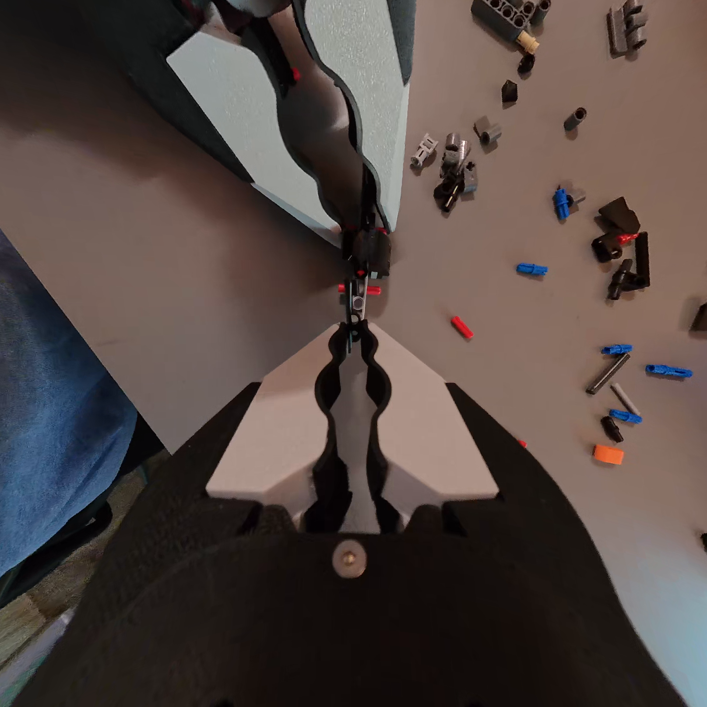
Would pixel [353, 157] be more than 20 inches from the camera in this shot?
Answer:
No
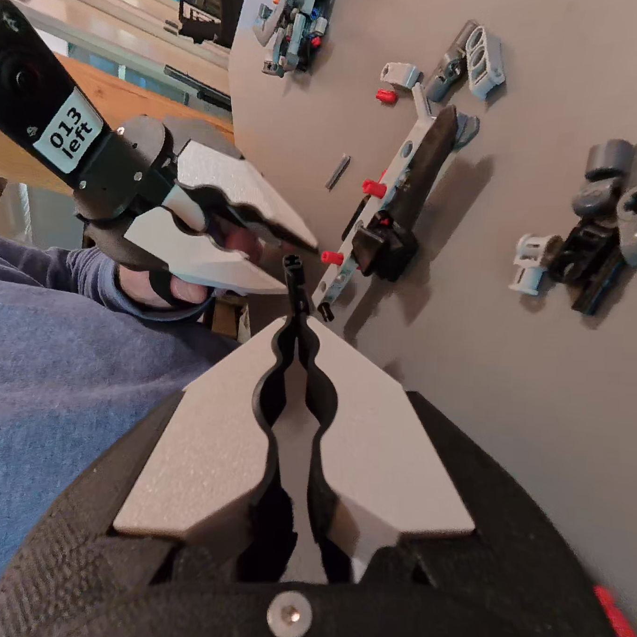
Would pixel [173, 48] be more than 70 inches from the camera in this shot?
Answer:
Yes
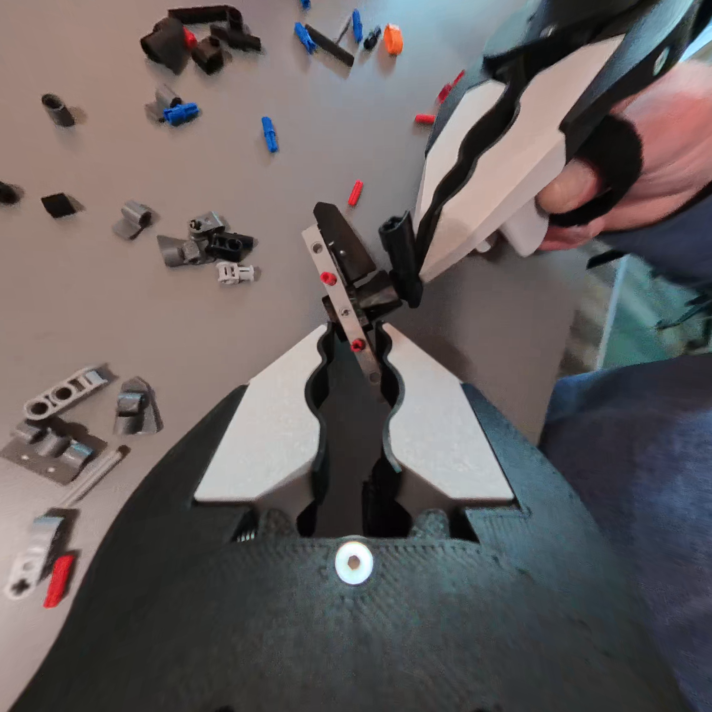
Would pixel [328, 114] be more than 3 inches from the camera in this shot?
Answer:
Yes
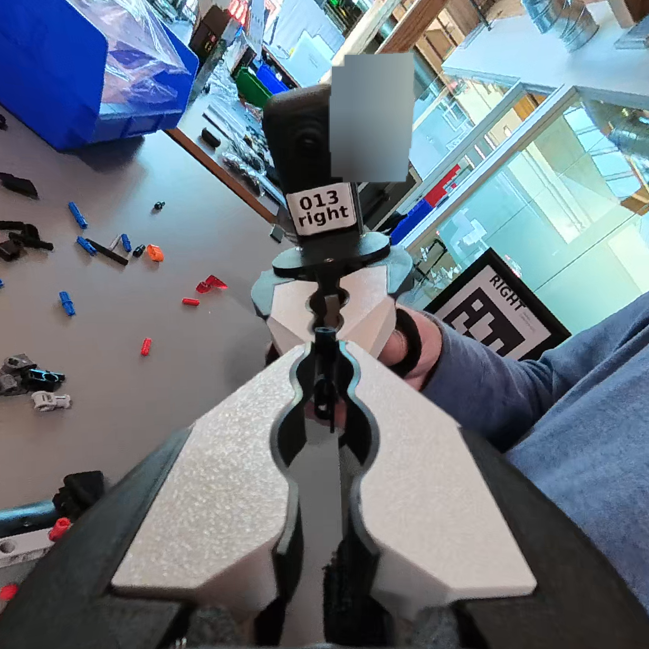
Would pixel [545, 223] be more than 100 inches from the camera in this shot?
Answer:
Yes
